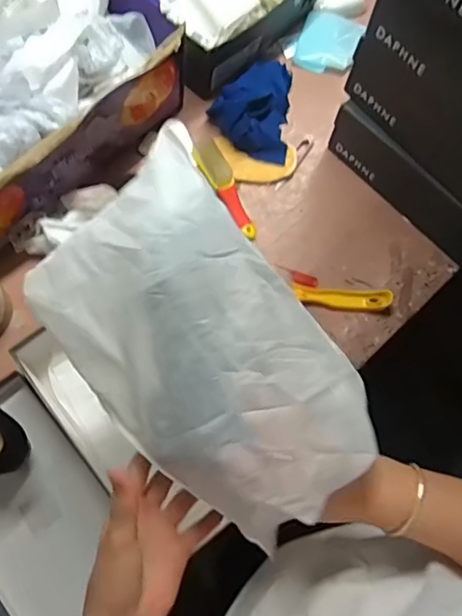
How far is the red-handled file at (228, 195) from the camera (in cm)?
73.2
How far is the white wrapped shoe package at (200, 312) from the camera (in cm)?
40.0
